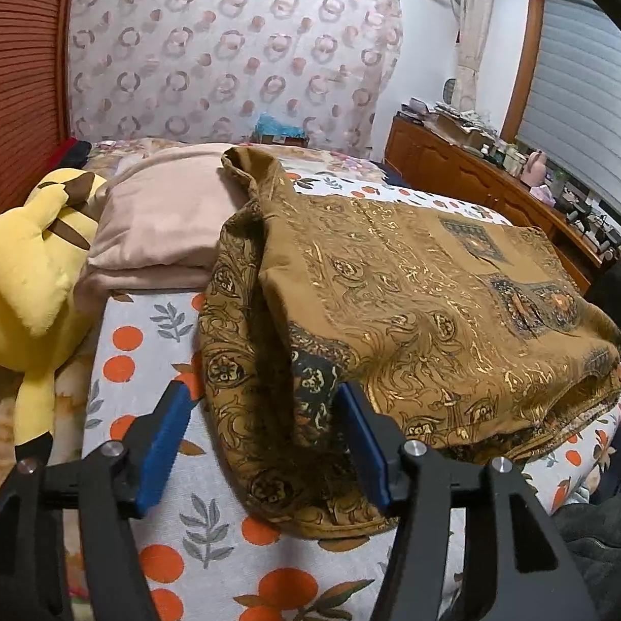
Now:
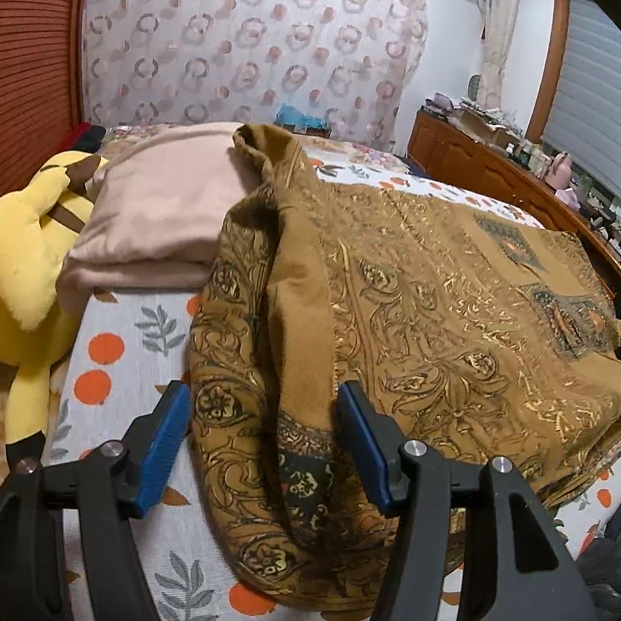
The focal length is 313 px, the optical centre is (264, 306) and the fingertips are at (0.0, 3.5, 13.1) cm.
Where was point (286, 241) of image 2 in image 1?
[271, 241]
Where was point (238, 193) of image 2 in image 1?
[228, 208]
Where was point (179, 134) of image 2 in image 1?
[172, 155]
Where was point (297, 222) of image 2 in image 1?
[278, 227]
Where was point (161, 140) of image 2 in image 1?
[156, 161]
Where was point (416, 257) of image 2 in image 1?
[380, 255]
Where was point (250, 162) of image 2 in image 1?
[238, 181]
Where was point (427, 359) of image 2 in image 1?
[393, 324]
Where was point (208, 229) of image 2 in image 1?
[207, 239]
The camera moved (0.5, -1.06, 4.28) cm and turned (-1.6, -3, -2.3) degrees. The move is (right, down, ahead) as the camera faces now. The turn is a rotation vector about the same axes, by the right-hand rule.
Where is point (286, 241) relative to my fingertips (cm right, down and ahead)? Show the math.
In image 1: (271, 241)
Lens distortion: small
Without the rotation = (271, 241) rotated by (1.6, 3, 2.3) degrees = (290, 232)
Disparity in y = 232 - 241 = -9 px, too small to triangulate
Depth ≈ 15.2 cm
Right of the camera = (x - centre x) * depth / focal length = (286 - 264) * 15.2 / 313 = 1.1 cm
Down from the camera = (y - centre y) * depth / focal length = (241 - 306) * 15.2 / 313 = -3.2 cm
From the fingertips = (right, down, depth) - fingertips = (1.1, -3.2, 15.2) - (0.0, 3.5, 13.1) = (1.1, -6.7, 2.1) cm
Would the fingertips close on that exact spot? no
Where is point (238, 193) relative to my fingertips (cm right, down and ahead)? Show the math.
In image 1: (228, 208)
Lens distortion: too large to triangulate
Depth ≈ 20.5 cm
Right of the camera ≈ -1.8 cm
Down from the camera ≈ -7.8 cm
From the fingertips = (right, down, depth) - fingertips = (-1.8, -7.8, 20.5) - (0.0, 3.5, 13.1) = (-1.8, -11.3, 7.4) cm
Would the fingertips close on that exact spot? no
